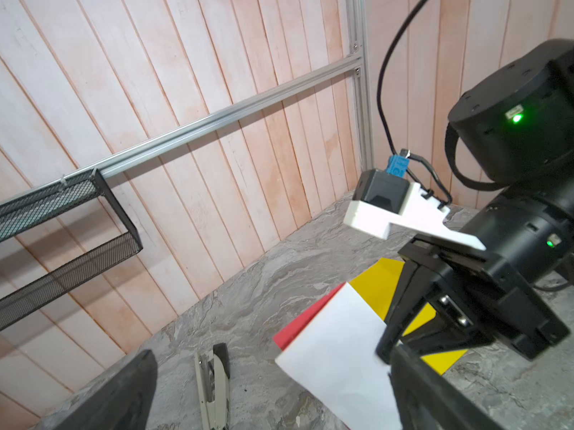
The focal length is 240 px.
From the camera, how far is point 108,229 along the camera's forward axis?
490mm

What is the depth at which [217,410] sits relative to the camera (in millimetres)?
377

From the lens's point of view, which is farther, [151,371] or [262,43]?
[262,43]

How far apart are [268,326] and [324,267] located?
0.195m

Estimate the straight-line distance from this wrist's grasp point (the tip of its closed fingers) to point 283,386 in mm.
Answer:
386

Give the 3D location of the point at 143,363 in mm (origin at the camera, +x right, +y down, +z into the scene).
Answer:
(-50, 49, 80)

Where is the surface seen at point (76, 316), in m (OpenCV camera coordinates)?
(-0.452, 0.205, 0.486)

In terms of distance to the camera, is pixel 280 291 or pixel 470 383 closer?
pixel 470 383

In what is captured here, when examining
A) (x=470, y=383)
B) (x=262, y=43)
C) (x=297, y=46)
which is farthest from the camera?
(x=297, y=46)

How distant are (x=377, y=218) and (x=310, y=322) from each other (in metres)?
0.093

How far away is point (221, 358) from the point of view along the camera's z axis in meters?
0.449

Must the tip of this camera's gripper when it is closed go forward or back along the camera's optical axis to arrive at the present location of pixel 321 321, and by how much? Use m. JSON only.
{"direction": "forward", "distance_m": 0.103}

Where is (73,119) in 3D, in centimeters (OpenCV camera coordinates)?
(-39.2, -16.4, 42.3)

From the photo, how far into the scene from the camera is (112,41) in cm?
43.3

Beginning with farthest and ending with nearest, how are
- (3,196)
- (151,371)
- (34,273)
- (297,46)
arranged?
(297,46)
(34,273)
(3,196)
(151,371)

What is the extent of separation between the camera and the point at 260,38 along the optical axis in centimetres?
59.6

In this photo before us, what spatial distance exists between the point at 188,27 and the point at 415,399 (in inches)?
25.40

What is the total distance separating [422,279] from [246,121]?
1.810ft

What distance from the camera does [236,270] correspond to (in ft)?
2.279

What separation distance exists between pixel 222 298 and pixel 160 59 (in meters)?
0.524

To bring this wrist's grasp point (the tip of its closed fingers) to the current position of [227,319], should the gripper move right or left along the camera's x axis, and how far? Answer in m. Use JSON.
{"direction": "left", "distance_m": 0.135}

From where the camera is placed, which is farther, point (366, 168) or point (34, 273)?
point (366, 168)

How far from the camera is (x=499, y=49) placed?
54.6cm

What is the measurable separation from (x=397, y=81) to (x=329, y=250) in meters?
0.495

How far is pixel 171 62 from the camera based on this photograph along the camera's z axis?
19.51 inches

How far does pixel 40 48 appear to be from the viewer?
38.2cm

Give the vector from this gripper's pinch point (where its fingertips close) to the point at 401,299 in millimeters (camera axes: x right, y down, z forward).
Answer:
(101, 12, 112)
